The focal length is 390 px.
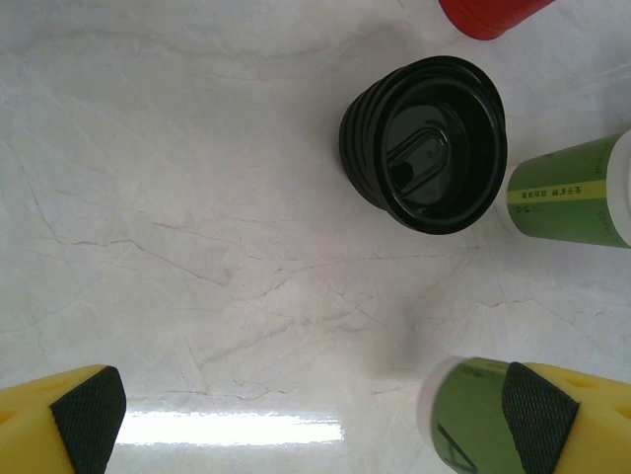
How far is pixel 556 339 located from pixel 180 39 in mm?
397

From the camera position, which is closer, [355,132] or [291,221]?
[355,132]

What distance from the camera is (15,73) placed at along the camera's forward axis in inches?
7.85

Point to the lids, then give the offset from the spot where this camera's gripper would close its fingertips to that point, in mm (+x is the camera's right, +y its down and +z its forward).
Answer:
(425, 144), offset (67, -90, 134)

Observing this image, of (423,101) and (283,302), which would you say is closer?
(423,101)

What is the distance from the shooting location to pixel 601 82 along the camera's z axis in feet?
1.26

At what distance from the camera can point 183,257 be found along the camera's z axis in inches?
9.13

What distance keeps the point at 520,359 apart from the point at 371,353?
0.16m

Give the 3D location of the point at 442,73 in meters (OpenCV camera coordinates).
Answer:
(0.073, -0.091, 0.214)

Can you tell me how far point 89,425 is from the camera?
80 millimetres

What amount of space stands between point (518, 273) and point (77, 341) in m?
0.34

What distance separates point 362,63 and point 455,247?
0.520 ft

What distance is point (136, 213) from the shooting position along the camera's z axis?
222mm

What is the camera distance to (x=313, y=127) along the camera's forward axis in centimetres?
26.4

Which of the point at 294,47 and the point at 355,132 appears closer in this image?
the point at 355,132

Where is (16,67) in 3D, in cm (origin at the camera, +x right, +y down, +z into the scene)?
(-15.3, -8.9, 19.9)

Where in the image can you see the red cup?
(488, 10)

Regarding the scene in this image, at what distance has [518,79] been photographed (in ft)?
1.11

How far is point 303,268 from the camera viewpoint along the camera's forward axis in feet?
0.86
